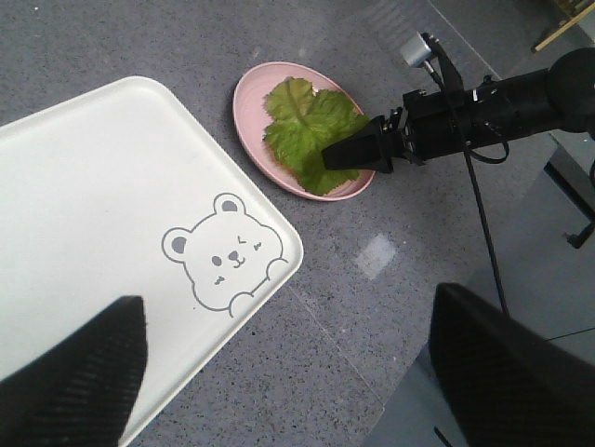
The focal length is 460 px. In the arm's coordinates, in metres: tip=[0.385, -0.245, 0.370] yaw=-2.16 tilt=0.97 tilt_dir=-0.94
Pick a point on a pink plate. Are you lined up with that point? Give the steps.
Pink plate: at (251, 116)
Where the gripper would land if lowered straight down: (100, 415)
Offset right in the image: about 0.108 m
Offset up in the image: about 0.321 m
Image right, in the arm's axes = (cos(yaw), sin(yaw)) = (cos(-2.16), sin(-2.16)) = (-0.556, -0.831)
Image up, in the arm's axes = (-sin(yaw), cos(yaw)) = (0.831, -0.556)
Move = offset right * image right + offset up * image up = 0.108 * (-0.556, -0.831) + 0.321 * (0.831, -0.556) = (0.207, -0.268) m
New position = tip + move = (0.385, -0.245) + (0.207, -0.268) = (0.592, -0.513) m
Length of the move = sqrt(0.207^2 + (-0.268)^2) = 0.339 m
Lined up (within 0.02 m)? 0.339 >= 0.02, so no
